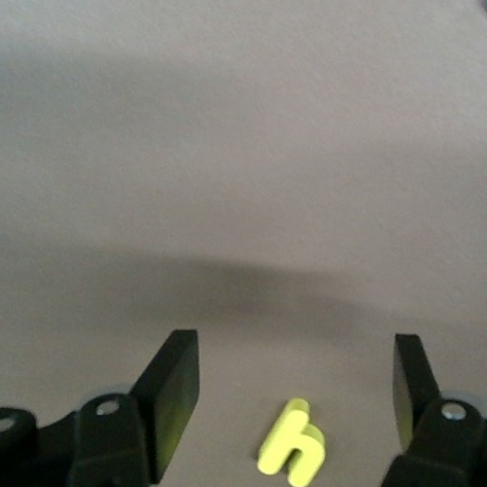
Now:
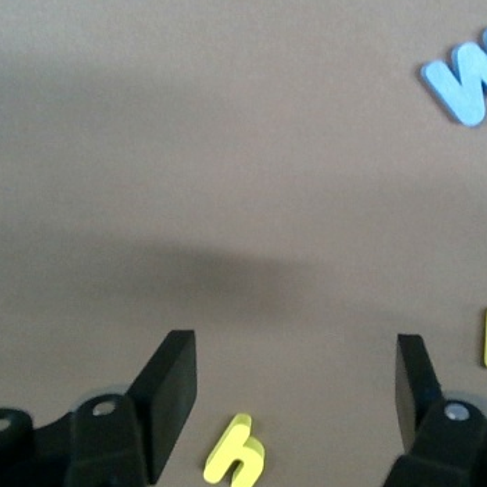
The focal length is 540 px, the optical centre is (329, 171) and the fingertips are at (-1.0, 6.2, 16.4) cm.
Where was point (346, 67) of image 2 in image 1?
out of view
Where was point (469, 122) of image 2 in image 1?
out of view
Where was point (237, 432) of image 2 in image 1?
[294, 419]
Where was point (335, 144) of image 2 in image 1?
[390, 91]
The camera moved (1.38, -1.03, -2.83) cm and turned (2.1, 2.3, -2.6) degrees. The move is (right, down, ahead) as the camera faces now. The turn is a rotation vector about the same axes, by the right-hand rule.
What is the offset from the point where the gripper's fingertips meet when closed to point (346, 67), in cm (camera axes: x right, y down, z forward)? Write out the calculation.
Same point in image 1: out of view, so can't triangulate
Depth by eye ≈ 22.4 cm
Right of the camera = (x - centre x) · depth / focal length = (346 - 329) · 22.4 / 540 = 0.7 cm
Down from the camera = (y - centre y) · depth / focal length = (67 - 171) · 22.4 / 540 = -4.3 cm
From the fingertips = (right, down, depth) - fingertips = (0.7, -4.3, 22.4) - (-1.0, 6.2, 16.4) = (1.7, -10.5, 6.0) cm
Between the fingers? no
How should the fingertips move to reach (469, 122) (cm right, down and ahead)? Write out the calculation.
Same point in image 1: out of view, so can't triangulate
Depth by eye ≈ 22.3 cm
Right of the camera = (x - centre x) · depth / focal length = (469 - 329) · 22.3 / 540 = 5.8 cm
Down from the camera = (y - centre y) · depth / focal length = (122 - 171) · 22.3 / 540 = -2.0 cm
From the fingertips = (right, down, depth) - fingertips = (5.8, -2.0, 22.3) - (-1.0, 6.2, 16.4) = (6.8, -8.2, 5.9) cm
Between the fingers? no
